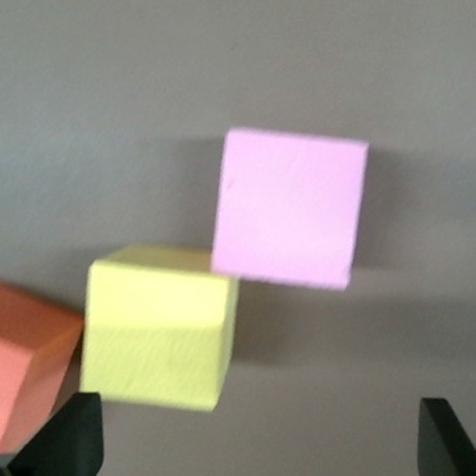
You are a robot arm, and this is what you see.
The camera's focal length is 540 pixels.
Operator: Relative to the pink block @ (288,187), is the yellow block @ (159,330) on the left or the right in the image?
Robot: Left
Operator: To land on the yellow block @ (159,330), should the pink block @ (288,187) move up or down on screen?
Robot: Down
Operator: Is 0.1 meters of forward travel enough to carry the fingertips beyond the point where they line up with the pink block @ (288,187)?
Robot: Yes
